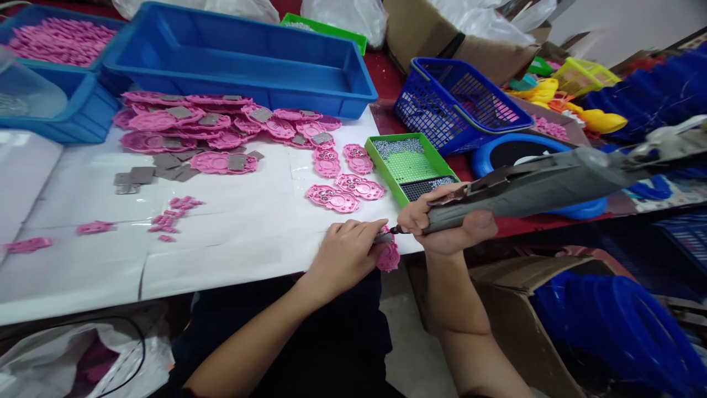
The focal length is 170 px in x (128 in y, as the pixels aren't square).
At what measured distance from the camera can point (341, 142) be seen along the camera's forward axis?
38.7 cm

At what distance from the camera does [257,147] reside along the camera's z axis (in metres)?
0.330

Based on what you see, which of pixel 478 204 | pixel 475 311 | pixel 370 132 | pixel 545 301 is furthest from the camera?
pixel 545 301

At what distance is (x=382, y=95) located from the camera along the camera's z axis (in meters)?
0.500

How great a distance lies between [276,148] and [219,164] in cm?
10.6

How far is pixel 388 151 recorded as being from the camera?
0.383 metres

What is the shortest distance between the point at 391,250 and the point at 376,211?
0.089 m

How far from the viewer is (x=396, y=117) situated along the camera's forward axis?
465 millimetres

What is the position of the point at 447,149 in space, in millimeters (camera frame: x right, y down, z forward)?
(225, -147, 387)

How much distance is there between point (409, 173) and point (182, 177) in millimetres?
407

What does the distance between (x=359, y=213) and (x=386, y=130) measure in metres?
0.294

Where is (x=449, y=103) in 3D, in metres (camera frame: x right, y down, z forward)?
(0.189, -0.229, 0.317)

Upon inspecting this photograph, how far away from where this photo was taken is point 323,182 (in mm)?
324

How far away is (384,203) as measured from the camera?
33.6 centimetres

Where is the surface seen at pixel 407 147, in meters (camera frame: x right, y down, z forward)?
(0.141, -0.159, 0.402)

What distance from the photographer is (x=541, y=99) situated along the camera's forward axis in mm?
608

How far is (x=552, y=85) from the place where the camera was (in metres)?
0.601

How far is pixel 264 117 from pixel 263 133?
3.7 cm

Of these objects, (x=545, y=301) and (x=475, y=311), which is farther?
(x=545, y=301)

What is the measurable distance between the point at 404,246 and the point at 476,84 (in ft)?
1.688

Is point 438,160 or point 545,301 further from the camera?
point 545,301

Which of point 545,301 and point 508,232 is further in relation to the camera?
point 545,301

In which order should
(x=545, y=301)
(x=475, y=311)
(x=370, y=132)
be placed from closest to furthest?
(x=475, y=311), (x=370, y=132), (x=545, y=301)
